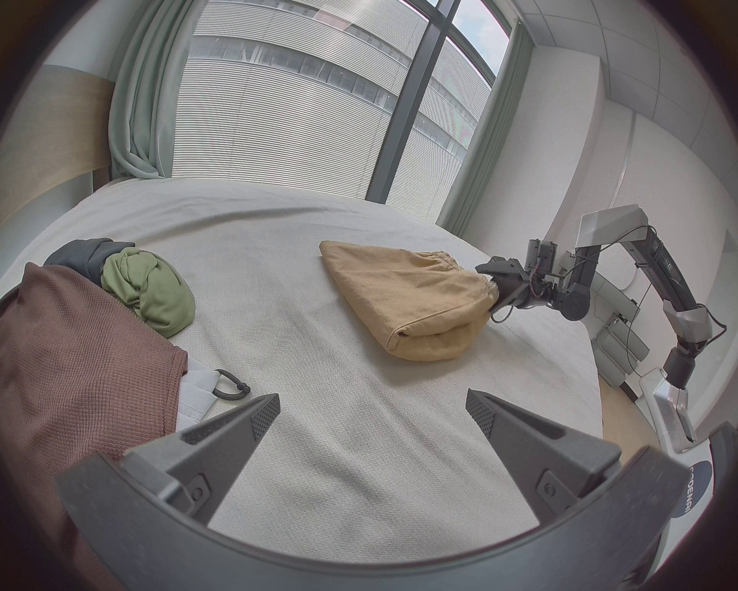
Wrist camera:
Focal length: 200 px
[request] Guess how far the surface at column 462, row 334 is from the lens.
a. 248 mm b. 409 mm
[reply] a
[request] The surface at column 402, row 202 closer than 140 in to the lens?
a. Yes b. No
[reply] a
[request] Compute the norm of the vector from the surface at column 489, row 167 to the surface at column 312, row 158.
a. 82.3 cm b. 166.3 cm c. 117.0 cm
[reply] b
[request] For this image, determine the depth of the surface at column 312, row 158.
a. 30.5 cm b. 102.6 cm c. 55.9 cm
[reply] b
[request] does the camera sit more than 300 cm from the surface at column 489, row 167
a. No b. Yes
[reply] a
